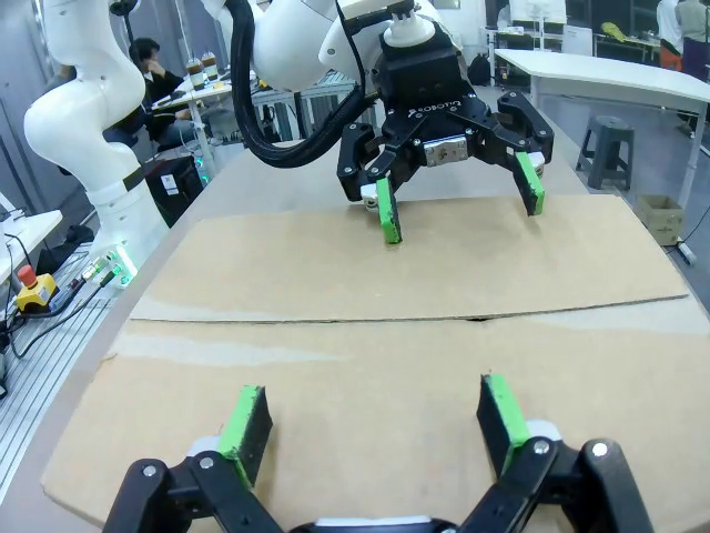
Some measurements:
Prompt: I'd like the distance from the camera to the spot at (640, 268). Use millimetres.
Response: Estimated at 210 millimetres.

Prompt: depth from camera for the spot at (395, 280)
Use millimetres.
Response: About 232 millimetres.

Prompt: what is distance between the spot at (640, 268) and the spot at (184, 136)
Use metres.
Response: ~2.703 metres

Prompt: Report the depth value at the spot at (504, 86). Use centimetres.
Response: The camera is 399.1 centimetres from the spot at (504, 86).

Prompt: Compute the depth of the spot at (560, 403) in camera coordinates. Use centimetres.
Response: It's roughly 14.1 centimetres from the lens.

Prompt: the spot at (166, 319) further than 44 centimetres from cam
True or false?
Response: False.

